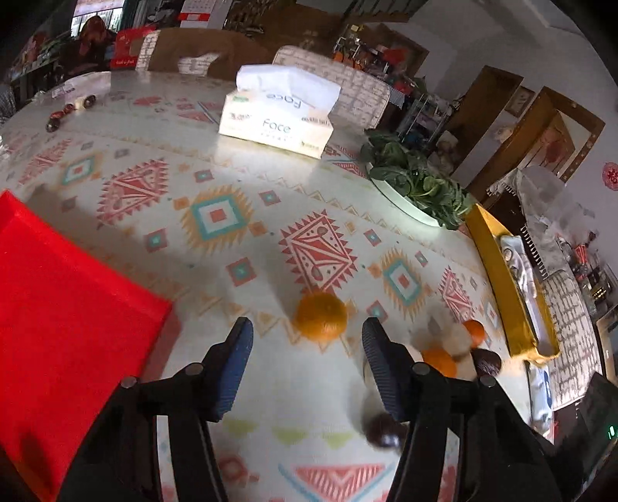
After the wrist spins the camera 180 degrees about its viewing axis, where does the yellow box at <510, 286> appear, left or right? left
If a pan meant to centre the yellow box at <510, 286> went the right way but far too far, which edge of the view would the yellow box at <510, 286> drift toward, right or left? left
